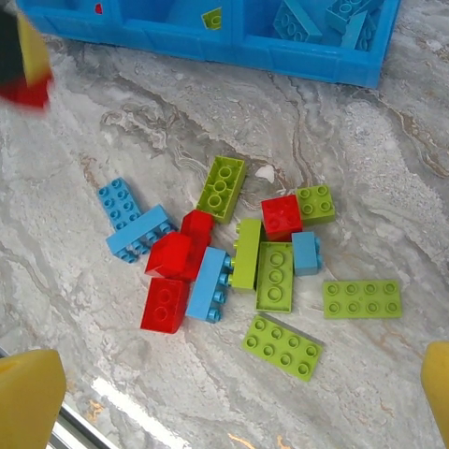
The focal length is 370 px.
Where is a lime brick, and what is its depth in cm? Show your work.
Location: (346, 298)
Edge pixels: (324, 300), (399, 298)
Size in pixels = sqrt((399 - 324)^2 + (300 - 298)^2) = 75 px
Physical size: about 6.3 cm
Distance = focal length * physical size / size in pixels = 370 * 6.3 / 75 = 31.1 cm
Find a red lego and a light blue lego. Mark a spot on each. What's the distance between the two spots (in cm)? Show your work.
Red lego: pixel (282, 219), depth: about 32.2 cm
Light blue lego: pixel (207, 296), depth: about 31.6 cm
Gap in the image plane: about 9.4 cm
Depth gap = 32.2 - 31.6 = 0.6 cm
Straight-line distance = sqrt(gap in the image plane^2 + depth gap^2) = sqrt(9.4^2 + 0.6^2) = 9.4 cm
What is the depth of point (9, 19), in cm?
20.0
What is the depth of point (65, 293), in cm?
37.9
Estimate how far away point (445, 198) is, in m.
0.337
